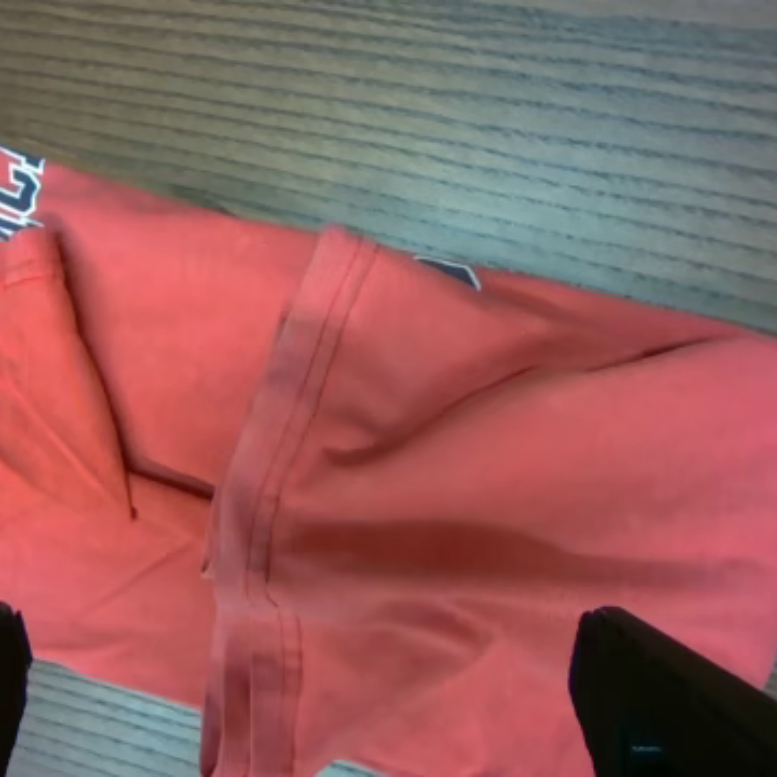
the red T-shirt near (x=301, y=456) distance from lens (inches) = 9.8
